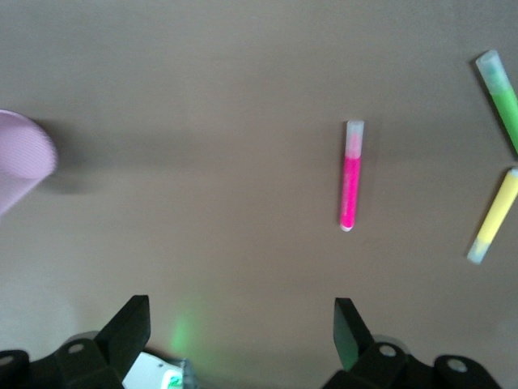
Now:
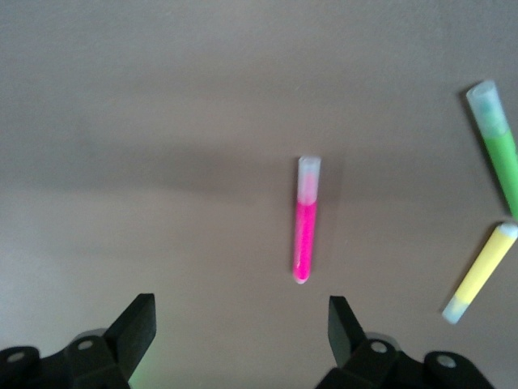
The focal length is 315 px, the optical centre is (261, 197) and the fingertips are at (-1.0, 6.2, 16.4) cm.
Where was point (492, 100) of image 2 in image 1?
[496, 64]
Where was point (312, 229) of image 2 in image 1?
[357, 182]
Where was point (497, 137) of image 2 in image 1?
[502, 93]
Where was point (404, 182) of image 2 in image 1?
[430, 137]
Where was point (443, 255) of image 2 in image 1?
[465, 200]
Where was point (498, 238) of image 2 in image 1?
[510, 181]
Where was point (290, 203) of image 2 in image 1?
[338, 161]
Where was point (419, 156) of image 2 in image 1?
[441, 115]
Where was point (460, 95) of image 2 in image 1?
[471, 62]
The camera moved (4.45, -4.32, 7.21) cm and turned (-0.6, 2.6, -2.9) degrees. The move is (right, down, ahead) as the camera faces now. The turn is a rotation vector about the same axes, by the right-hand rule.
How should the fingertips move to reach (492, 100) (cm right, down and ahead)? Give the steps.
Match in image 1: (496, 64)
Lens distortion: small
With the camera's turn undone = (496, 64) rotated by (0.6, -2.6, 2.9) degrees = (482, 76)
Shift in y = 76 - 100 = -24 px
Pixels from centre = 76 - 197 = -121 px
Depth = (focal length * move down - pixels from centre * move ahead) / shift = (315 * (-4.32) - (-121) * 7.21) / (-24) = (-1360.8 - (-872.41)) / (-24) = -488.39 / (-24) = 20.3 cm
Right of the camera ~ 15.1 cm
Down from the camera ~ -6.3 cm
From the fingertips = (right, down, depth) - fingertips = (15.1, -6.3, 20.3) - (-1.0, 6.2, 16.4) = (16.1, -12.5, 3.9) cm
Between the fingers? no
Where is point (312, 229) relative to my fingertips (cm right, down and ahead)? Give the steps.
Match in image 1: (357, 182)
Lens distortion: small
With the camera's turn undone = (357, 182) rotated by (0.6, -2.6, 2.9) degrees = (342, 183)
Shift in y = 183 - 229 = -46 px
Pixels from centre = 183 - 197 = -14 px
Depth = (focal length * move down - pixels from centre * move ahead) / shift = (315 * (-4.32) - (-14) * 7.21) / (-46) = (-1360.8 - (-100.94)) / (-46) = -1259.86 / (-46) = 27.4 cm
Right of the camera = (x - centre x) * depth / focal length = (312 - 261) * 27.4 / 315 = 4.4 cm
Down from the camera = (y - centre y) * depth / focal length = (229 - 197) * 27.4 / 315 = 2.8 cm
From the fingertips = (right, down, depth) - fingertips = (4.4, 2.8, 27.4) - (-1.0, 6.2, 16.4) = (5.4, -3.4, 11.0) cm
Between the fingers? no
